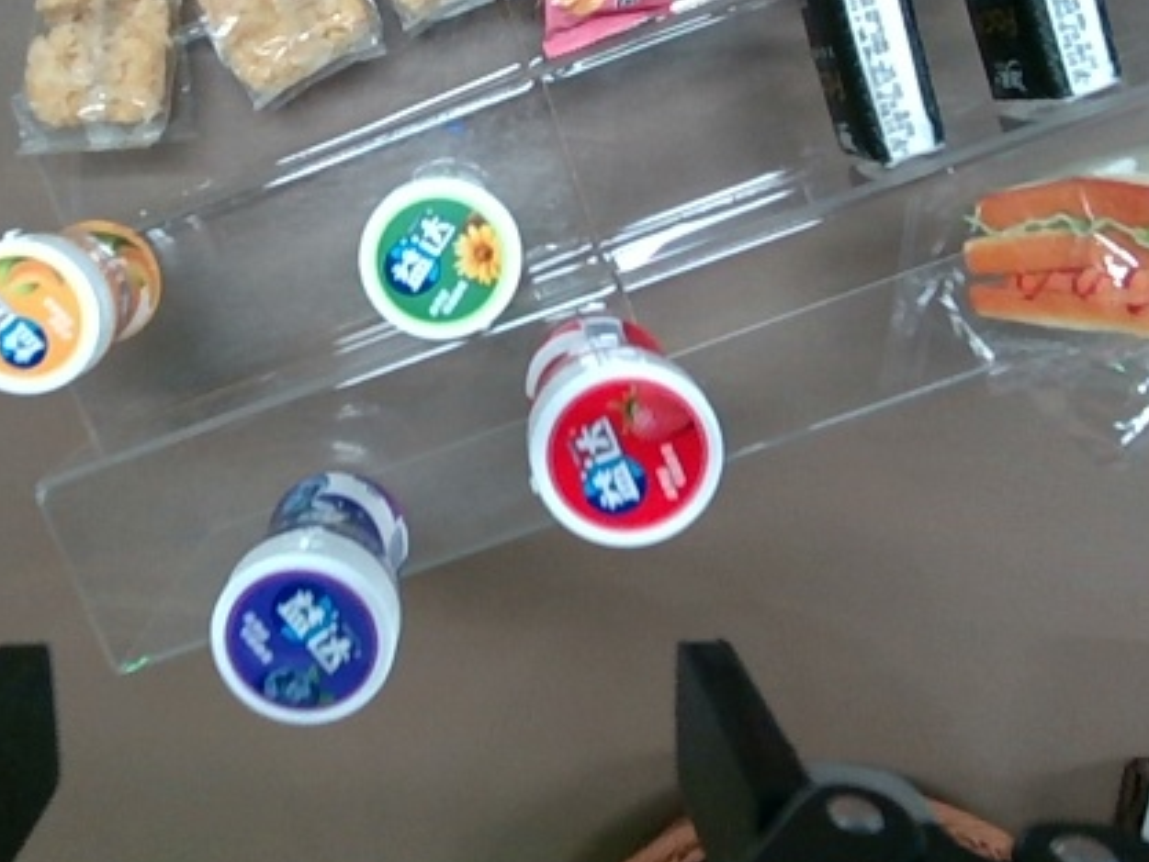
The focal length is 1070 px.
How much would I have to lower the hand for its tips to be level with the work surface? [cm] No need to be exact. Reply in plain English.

I'd estimate 38 cm.

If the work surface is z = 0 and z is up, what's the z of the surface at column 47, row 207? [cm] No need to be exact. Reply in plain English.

Its height is 0 cm.

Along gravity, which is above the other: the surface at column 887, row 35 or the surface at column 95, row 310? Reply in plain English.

The surface at column 95, row 310 is higher.

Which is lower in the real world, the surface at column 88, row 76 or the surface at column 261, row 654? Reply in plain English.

The surface at column 88, row 76 is lower.

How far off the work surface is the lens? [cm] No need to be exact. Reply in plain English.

It's 53 cm up.

